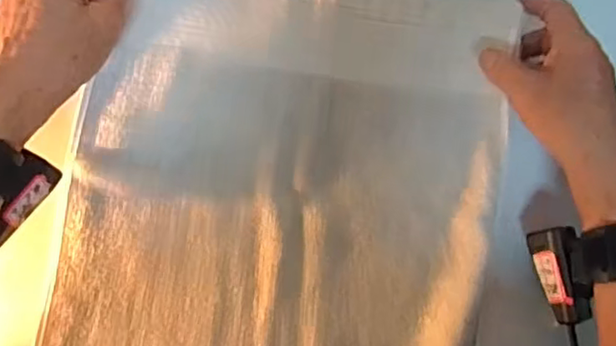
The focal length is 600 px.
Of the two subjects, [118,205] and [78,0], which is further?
[118,205]

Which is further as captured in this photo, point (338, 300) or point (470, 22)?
point (470, 22)

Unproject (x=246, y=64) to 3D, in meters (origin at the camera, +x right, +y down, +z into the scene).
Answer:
(-0.047, -0.082, 0.464)

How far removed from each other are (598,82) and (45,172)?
377 millimetres

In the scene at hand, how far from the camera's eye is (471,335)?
443 mm

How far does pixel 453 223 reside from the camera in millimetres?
461

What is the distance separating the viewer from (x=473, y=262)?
44.8 centimetres

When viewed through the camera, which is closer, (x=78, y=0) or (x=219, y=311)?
(x=78, y=0)

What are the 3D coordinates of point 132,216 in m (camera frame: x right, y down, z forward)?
(-0.129, 0.033, 0.436)

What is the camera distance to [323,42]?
47.4 cm

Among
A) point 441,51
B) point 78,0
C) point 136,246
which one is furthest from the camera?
point 441,51

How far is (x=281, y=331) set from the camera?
1.424ft

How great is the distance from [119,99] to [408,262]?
251mm

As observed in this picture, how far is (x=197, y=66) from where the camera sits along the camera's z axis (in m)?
0.46

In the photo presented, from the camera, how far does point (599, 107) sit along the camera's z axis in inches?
16.13

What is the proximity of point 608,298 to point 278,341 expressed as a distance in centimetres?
22.1

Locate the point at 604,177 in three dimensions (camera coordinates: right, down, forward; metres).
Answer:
(0.191, 0.004, 0.393)

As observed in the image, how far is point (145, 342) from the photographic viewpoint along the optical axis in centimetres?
42.3

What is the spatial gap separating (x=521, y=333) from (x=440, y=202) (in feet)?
0.41

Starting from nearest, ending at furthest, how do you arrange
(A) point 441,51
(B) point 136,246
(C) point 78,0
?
(C) point 78,0 < (B) point 136,246 < (A) point 441,51

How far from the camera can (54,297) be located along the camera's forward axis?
1.381 ft

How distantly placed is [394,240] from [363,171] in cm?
5.8

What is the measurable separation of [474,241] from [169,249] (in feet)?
0.74
